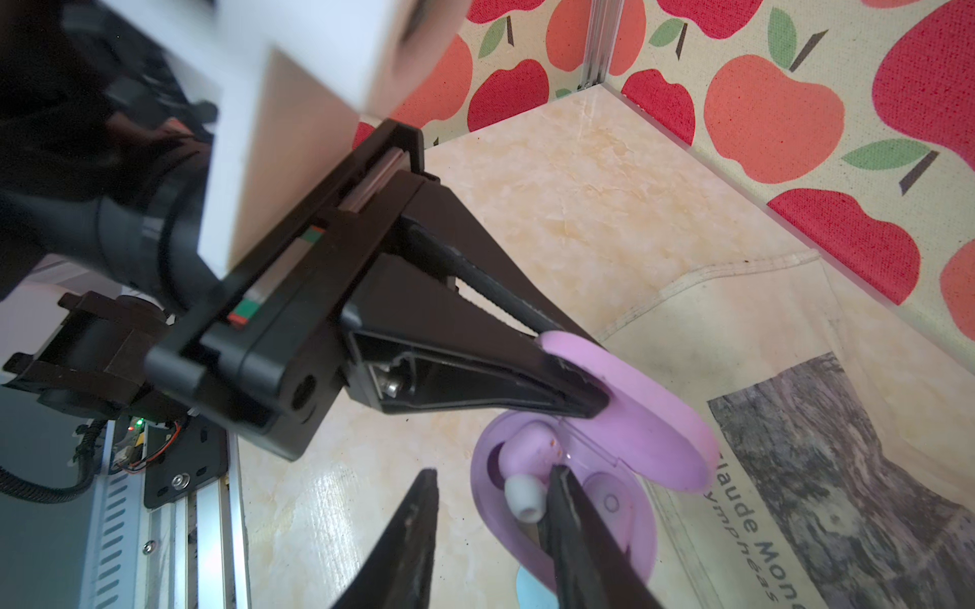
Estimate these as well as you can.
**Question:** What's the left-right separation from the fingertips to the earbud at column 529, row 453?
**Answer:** Right: 1.1 cm

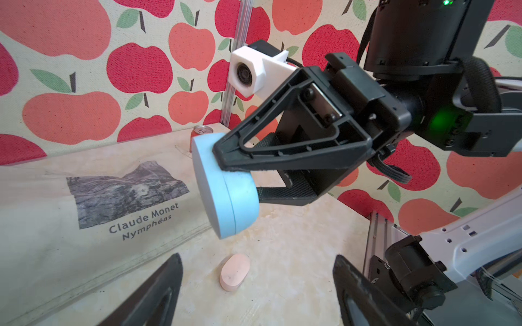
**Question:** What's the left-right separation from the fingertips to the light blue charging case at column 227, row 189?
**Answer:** Left: 1.6 cm

